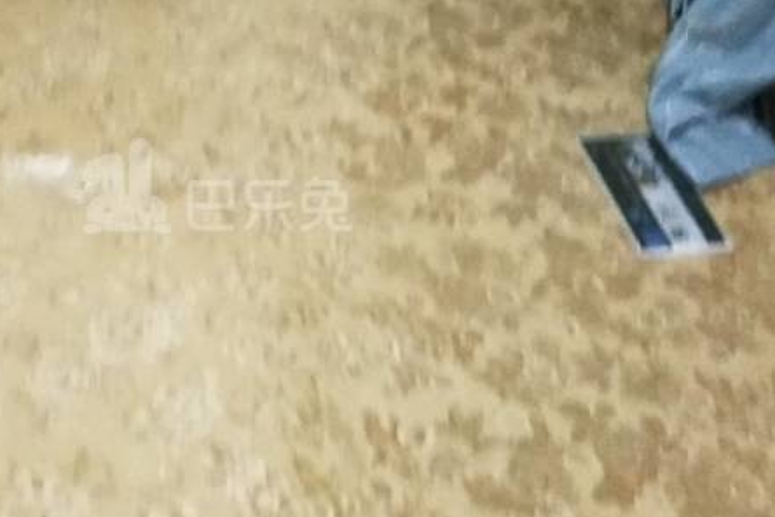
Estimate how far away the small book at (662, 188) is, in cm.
214.5
